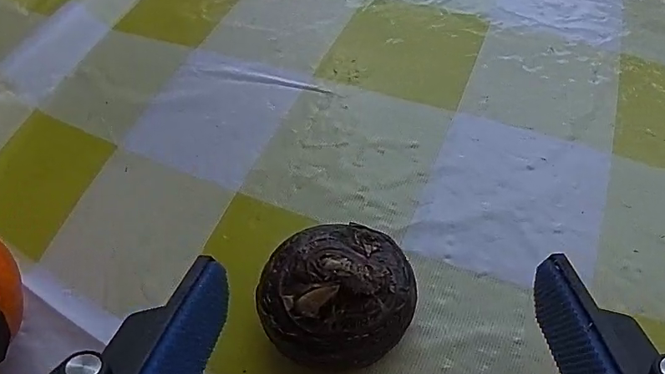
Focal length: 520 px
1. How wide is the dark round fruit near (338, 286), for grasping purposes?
Around 1.6 inches.
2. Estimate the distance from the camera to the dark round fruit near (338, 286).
Around 4.6 inches.
